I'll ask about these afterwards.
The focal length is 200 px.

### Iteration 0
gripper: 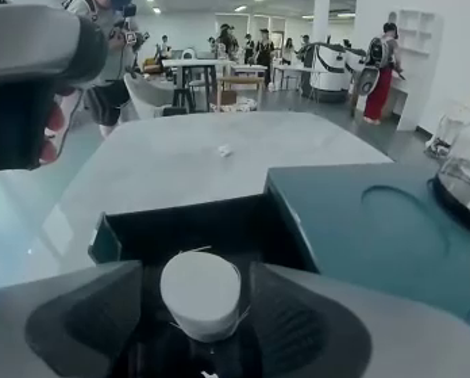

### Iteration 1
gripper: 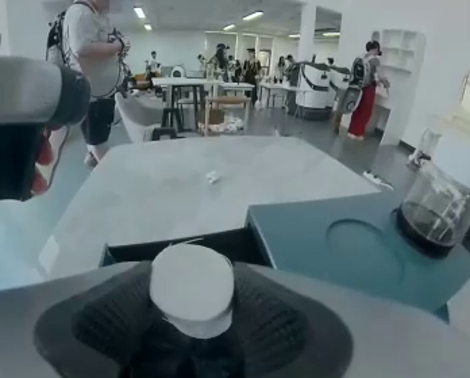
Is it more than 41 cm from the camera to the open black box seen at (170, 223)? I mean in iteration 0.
No.
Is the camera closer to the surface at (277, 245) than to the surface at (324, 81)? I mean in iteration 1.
Yes.
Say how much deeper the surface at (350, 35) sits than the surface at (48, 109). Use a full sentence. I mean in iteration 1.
The surface at (350, 35) sits deeper in the scene than the surface at (48, 109), by 311.1 cm.
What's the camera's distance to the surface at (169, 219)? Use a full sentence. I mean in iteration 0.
The range from the camera to the surface at (169, 219) is 16.8 cm.
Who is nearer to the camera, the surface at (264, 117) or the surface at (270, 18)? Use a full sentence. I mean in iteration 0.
Comparing the surface at (264, 117) with the surface at (270, 18), the nearer to the camera is the surface at (264, 117).
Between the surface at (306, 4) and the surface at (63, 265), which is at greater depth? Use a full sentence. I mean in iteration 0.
Of the surface at (306, 4) and the surface at (63, 265), the one farther from the camera is the surface at (306, 4).
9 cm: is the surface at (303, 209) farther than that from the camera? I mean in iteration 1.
Yes.
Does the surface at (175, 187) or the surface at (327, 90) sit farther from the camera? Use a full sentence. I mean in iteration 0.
Of the surface at (175, 187) and the surface at (327, 90), the more remote from the camera is the surface at (327, 90).
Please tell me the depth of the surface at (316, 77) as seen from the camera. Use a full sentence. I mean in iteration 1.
The estimated depth of the surface at (316, 77) from the camera is 321.6 cm.
